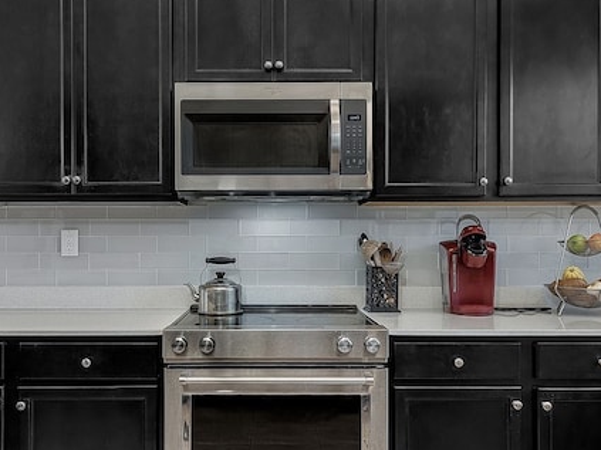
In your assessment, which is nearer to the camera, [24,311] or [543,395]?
[543,395]

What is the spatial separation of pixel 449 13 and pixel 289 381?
1.55 metres

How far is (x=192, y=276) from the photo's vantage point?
2728 mm

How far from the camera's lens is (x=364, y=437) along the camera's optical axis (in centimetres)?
208

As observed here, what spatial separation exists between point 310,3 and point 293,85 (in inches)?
13.2

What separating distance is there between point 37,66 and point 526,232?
220cm

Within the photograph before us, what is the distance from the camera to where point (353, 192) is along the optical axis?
7.91 ft

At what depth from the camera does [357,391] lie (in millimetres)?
2063

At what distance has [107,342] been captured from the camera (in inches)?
81.3

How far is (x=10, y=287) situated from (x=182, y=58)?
4.25 ft

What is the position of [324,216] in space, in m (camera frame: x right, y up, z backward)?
(0.11, 0.04, -2.76)

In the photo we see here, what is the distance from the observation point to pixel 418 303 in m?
2.76

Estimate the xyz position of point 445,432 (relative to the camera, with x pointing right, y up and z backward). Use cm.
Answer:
(50, -72, -210)

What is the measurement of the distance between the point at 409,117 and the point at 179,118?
90cm

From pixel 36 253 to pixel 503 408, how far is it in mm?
2058

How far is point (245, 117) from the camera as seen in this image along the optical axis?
237cm

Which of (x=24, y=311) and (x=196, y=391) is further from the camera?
(x=24, y=311)

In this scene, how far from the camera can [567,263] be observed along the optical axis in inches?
110

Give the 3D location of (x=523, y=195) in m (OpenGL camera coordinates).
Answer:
(0.87, 0.12, -2.43)

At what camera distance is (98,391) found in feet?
6.74

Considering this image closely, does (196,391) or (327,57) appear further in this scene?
(327,57)
